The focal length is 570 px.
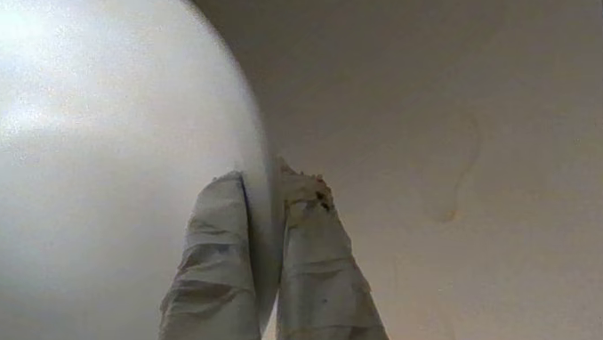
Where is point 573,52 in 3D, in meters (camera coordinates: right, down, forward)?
(0.083, -0.036, 0.198)

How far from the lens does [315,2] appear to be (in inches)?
7.21

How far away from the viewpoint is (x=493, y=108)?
189mm

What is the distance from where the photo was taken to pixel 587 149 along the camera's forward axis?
0.194 meters

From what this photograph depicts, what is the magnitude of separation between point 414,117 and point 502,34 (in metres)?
0.040

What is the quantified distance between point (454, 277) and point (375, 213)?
3.0 cm

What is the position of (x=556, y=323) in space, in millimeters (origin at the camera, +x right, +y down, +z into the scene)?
(76, 47, 182)

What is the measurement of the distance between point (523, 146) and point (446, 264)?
4.4 centimetres

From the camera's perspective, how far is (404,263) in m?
0.176

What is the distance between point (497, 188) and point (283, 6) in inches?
3.36

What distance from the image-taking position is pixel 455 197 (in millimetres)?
182

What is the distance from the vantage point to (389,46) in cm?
18.6

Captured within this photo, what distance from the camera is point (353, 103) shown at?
180 mm

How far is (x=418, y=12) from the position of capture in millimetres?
190

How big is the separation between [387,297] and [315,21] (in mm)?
86

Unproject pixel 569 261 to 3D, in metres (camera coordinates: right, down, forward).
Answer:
(0.080, 0.028, 0.187)

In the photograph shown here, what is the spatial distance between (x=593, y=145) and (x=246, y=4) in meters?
0.116

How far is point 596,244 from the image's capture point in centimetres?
19.0
